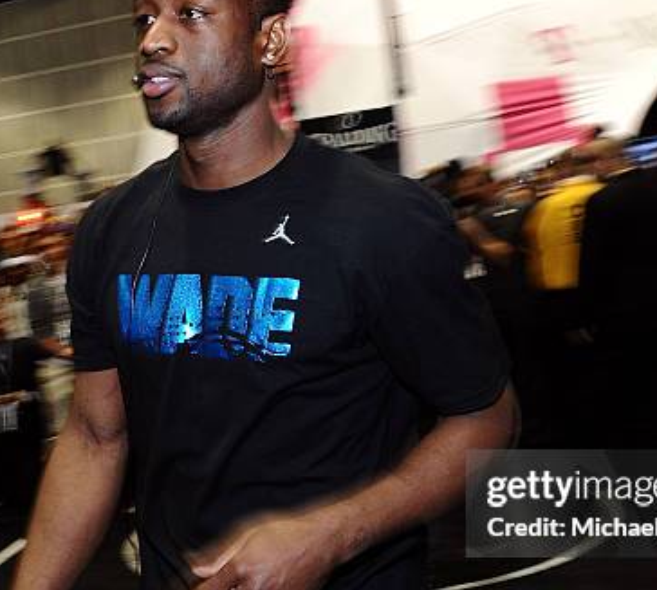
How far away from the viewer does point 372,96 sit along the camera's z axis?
822 cm

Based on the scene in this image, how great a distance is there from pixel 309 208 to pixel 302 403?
0.88 ft

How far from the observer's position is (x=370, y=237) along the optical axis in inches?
70.9

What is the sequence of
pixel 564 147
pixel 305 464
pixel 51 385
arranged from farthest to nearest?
pixel 564 147, pixel 51 385, pixel 305 464

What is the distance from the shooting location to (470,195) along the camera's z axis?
26.1 ft

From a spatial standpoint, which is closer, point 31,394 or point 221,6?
point 221,6

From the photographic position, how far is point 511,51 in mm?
9895

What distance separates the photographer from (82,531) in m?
2.06

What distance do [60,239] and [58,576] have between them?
6.26m

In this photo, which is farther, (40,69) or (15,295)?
(40,69)

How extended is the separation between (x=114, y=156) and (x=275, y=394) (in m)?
17.6

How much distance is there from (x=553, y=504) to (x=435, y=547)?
2.15 ft

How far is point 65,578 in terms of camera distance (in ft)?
6.76

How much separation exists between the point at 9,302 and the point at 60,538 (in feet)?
21.0

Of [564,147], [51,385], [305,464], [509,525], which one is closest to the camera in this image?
[305,464]

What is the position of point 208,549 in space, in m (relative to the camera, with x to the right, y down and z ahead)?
(-0.17, 0.36, 1.88)

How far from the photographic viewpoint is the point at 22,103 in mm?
19734

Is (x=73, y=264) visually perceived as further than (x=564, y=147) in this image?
No

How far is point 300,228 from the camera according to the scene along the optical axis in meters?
1.82

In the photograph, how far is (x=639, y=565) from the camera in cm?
560

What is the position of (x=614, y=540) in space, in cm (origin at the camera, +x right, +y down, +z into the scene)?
(130, 111, 598)

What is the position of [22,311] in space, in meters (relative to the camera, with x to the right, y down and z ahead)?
(-1.86, 0.10, 8.18)

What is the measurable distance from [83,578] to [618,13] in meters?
6.20
